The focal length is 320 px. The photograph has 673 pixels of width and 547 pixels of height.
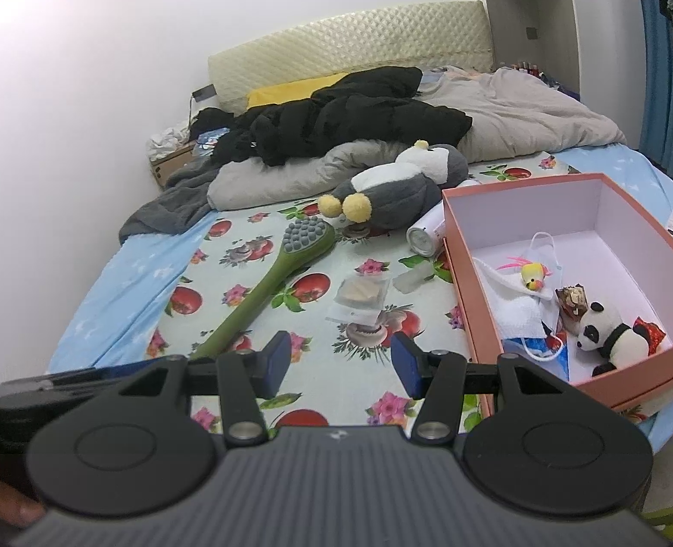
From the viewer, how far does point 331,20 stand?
1504 millimetres

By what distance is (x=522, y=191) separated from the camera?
1.418ft

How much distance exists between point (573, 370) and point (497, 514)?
0.374 metres

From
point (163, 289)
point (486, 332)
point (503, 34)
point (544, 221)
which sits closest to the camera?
point (486, 332)

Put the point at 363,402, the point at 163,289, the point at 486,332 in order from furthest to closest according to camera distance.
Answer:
the point at 163,289 → the point at 363,402 → the point at 486,332

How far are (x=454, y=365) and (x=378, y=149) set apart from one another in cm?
71.9

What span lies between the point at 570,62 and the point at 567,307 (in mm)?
1970

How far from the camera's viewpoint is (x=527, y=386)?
74 millimetres

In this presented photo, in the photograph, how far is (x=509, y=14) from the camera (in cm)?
133.2

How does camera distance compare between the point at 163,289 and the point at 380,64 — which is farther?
the point at 380,64

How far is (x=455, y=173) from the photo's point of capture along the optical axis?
58.2 cm

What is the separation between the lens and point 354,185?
23.44 inches

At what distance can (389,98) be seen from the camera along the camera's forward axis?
71.0 centimetres

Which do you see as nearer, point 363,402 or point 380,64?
point 363,402

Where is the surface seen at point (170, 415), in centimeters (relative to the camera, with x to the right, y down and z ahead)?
(-3.5, 3.1, 5.7)

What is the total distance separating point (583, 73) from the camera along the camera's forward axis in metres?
1.184

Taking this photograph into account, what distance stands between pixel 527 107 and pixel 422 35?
1.145m

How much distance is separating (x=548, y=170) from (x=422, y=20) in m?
1.515

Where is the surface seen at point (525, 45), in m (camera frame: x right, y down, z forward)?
(1.277, -1.527, 1.461)

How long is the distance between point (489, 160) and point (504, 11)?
1.676 meters

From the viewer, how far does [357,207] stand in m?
0.516

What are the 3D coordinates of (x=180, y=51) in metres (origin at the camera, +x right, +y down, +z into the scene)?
(-1.079, -1.503, 1.608)
